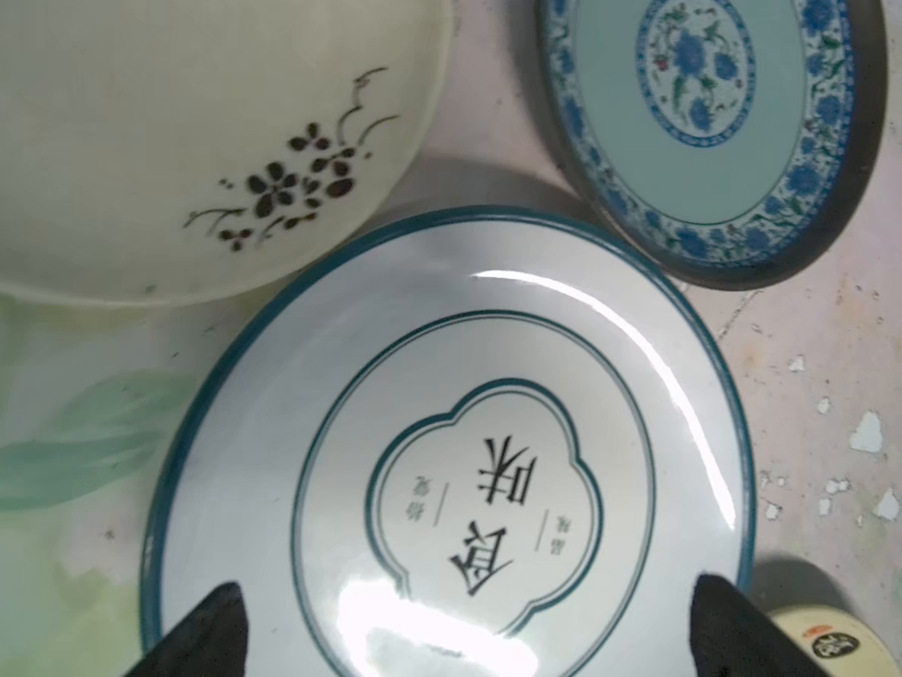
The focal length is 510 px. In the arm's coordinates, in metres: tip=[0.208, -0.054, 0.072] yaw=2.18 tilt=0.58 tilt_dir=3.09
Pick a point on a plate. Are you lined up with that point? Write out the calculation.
Plate: at (458, 473)
Going straight down, the gripper lands at: (394, 471)
Error right in the picture: about 0.021 m
Error up in the picture: about -0.003 m
Picture right, in the arm's axes = (cos(yaw), sin(yaw)) = (cos(2.18), sin(2.18)) = (-0.572, 0.820)
Picture up, in the arm's axes = (-sin(yaw), cos(yaw)) = (-0.820, -0.572)
Move = error right * picture right + error up * picture up = 0.021 * (-0.572, 0.820) + (-0.003) * (-0.820, -0.572) = (-0.010, 0.019) m
Target = tip + move = (0.208, -0.054) + (-0.010, 0.019) = (0.198, -0.035) m
Distance to move = sqrt((-0.010)^2 + 0.019^2) = 0.021 m
Lined up (within 0.02 m)? 0.021 >= 0.02, so no
